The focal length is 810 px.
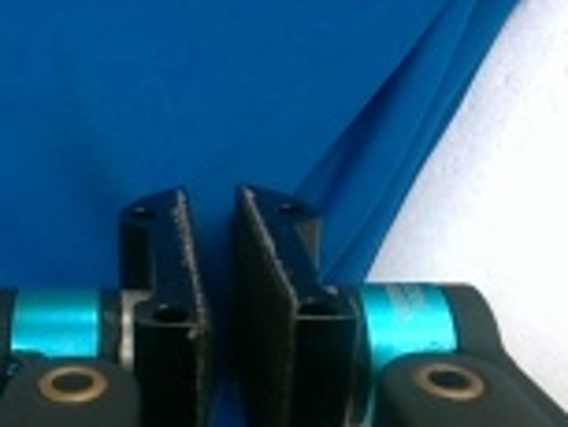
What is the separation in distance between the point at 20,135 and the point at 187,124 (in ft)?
0.11

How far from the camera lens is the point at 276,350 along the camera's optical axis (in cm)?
8.5

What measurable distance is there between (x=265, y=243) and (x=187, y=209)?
18 millimetres

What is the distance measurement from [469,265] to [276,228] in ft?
0.17

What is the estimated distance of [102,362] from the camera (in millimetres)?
73

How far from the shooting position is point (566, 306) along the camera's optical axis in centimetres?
13.3

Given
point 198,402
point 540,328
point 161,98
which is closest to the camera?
point 198,402

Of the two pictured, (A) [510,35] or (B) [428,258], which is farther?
(A) [510,35]

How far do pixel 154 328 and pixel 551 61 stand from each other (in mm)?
110

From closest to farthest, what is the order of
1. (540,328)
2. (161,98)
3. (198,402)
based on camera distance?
1. (198,402)
2. (540,328)
3. (161,98)

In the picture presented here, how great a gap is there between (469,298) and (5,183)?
8.8 cm

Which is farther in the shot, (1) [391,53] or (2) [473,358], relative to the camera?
(1) [391,53]

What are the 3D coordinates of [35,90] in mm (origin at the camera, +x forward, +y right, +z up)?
(157, -50, 25)

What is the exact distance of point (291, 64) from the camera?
0.503ft

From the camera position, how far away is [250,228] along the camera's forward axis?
0.10 m

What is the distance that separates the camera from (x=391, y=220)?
0.450ft

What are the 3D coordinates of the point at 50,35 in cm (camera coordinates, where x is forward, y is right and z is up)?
(16.6, -4.9, 3.7)

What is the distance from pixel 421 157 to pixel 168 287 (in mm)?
73

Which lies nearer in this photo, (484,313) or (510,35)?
(484,313)

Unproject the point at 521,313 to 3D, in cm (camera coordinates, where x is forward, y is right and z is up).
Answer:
(13.3, 3.6, -1.6)

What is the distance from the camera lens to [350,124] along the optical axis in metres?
0.14

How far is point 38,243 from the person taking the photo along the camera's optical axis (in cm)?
13.3

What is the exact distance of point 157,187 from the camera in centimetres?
13.4
